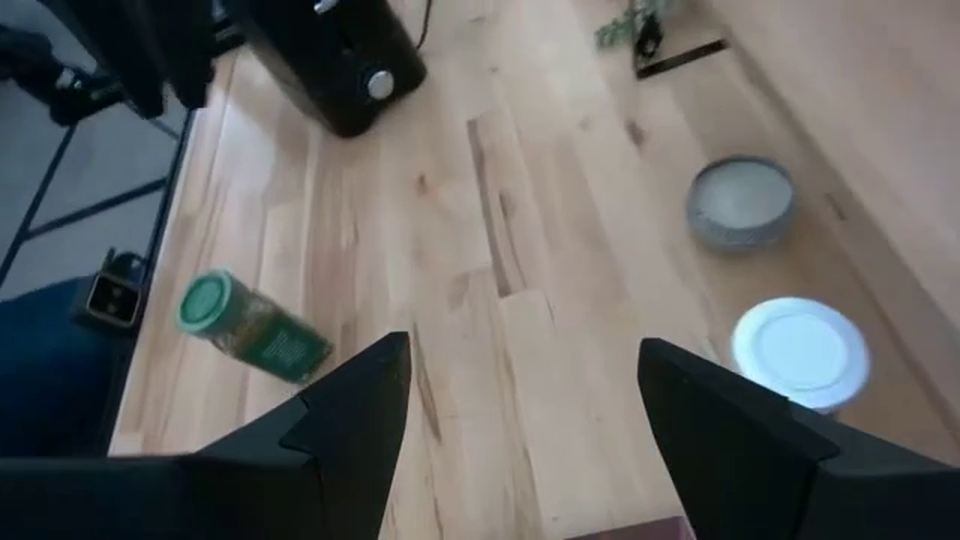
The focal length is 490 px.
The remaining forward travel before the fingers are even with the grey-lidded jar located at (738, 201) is 201 millimetres.
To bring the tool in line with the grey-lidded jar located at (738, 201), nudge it right.
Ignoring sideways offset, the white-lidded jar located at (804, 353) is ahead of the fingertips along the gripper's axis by 63 millimetres.
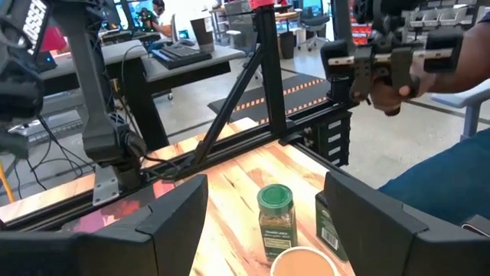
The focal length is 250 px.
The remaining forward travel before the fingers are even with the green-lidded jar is 156 millimetres.
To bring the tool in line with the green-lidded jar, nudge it right.
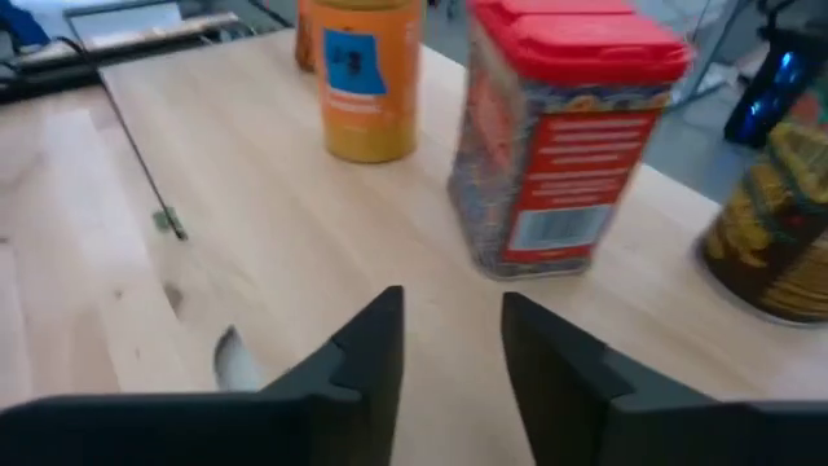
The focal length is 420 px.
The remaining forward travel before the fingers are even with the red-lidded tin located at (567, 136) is 15 millimetres.
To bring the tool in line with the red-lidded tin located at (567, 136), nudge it right.
